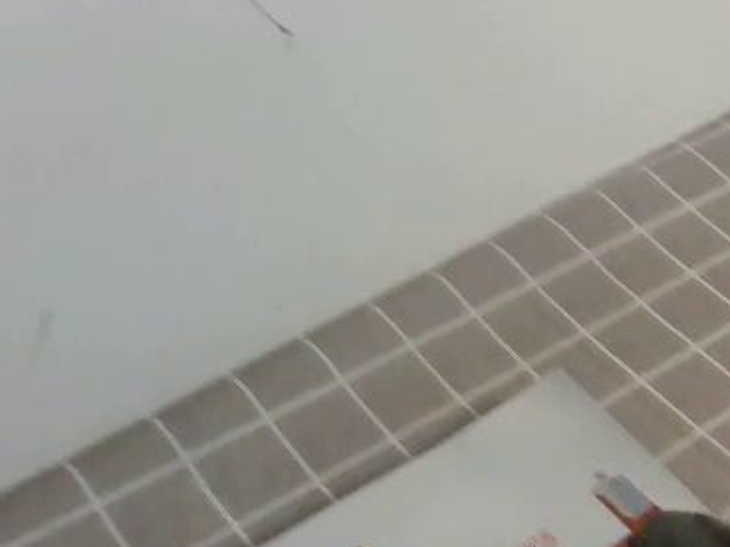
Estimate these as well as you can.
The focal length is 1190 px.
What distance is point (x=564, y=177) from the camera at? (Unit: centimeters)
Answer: ~74.7 centimeters
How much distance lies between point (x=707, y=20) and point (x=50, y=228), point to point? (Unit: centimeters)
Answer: ~44.8 centimeters
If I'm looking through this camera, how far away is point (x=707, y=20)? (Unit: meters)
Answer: ~0.732 meters
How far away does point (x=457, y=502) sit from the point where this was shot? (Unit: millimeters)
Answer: ~578 millimeters
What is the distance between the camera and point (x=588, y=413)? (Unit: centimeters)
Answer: ~63.9 centimeters
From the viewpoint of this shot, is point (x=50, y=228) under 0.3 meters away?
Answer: No
